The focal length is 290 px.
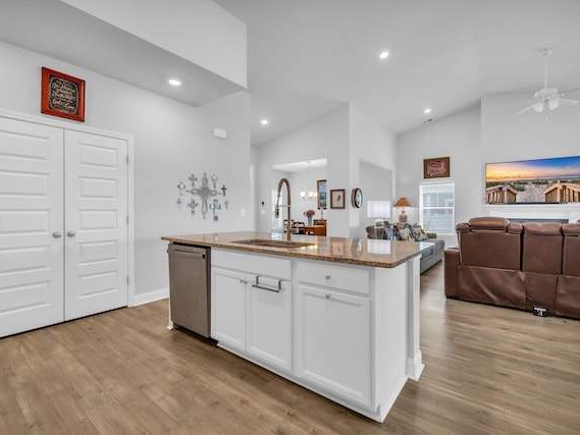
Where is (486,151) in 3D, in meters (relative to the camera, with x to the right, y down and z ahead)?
(4.64, -1.57, 6.88)

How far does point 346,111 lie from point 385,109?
1180 millimetres

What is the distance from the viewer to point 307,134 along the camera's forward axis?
678cm

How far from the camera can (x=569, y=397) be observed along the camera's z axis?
1760mm

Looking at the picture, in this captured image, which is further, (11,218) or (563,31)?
(563,31)

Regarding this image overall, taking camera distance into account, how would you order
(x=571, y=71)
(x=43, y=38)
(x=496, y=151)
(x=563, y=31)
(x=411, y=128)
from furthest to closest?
(x=411, y=128) > (x=496, y=151) > (x=571, y=71) > (x=563, y=31) > (x=43, y=38)

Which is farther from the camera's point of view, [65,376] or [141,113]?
[141,113]

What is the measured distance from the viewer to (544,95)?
4625mm

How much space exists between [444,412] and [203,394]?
1430mm

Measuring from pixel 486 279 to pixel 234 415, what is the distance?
3.27 metres

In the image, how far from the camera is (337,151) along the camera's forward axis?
6.24 meters

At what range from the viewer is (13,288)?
2.74 m

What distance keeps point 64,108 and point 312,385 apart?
345 cm

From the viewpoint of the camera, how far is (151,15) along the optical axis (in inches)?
97.5

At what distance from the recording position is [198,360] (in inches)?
88.8

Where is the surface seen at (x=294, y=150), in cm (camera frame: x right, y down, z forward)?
(10, -162, 705)

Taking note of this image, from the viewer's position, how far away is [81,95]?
121 inches

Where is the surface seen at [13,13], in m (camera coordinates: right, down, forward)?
(-2.08, -1.54, 2.22)

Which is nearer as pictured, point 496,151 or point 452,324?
point 452,324

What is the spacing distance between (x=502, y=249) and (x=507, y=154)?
4.54 m

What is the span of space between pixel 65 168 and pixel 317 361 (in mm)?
3075

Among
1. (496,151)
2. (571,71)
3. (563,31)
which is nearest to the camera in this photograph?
(563,31)

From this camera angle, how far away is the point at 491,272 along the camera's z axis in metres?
3.47
